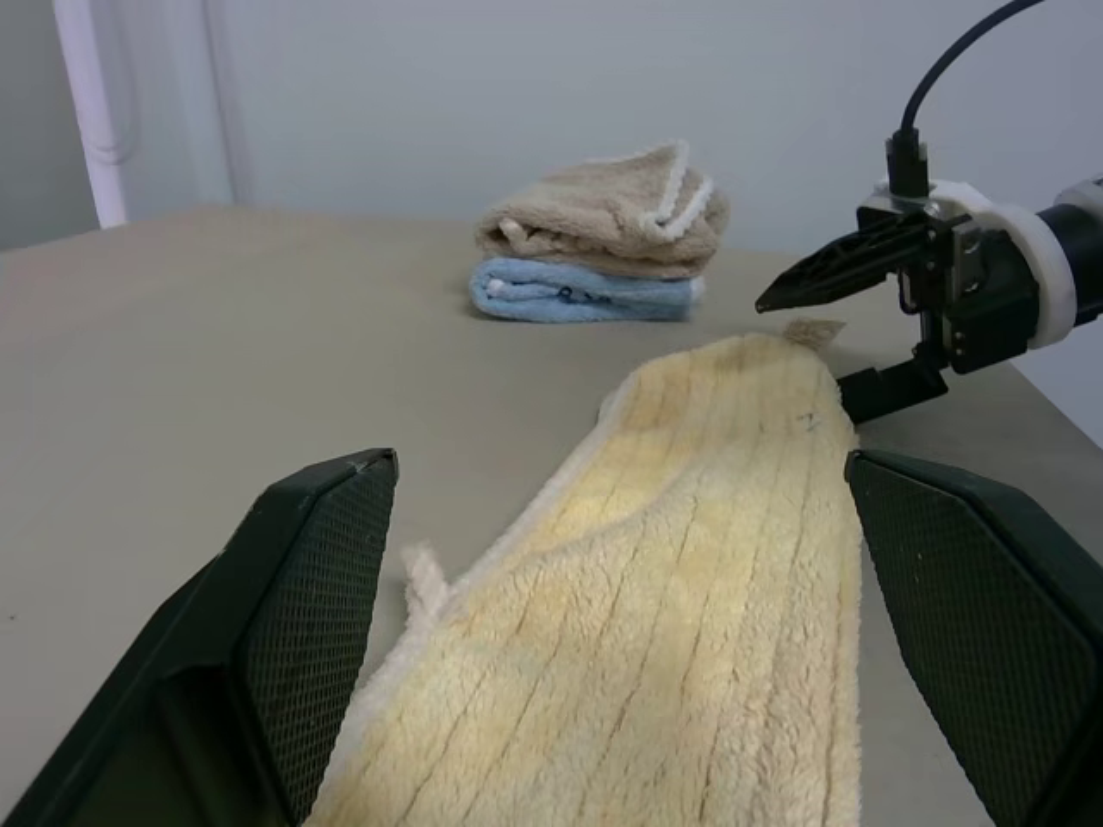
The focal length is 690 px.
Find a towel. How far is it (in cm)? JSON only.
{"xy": [641, 216], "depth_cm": 42.3}
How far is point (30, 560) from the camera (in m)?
0.23
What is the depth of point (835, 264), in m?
0.28
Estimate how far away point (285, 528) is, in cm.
7.1
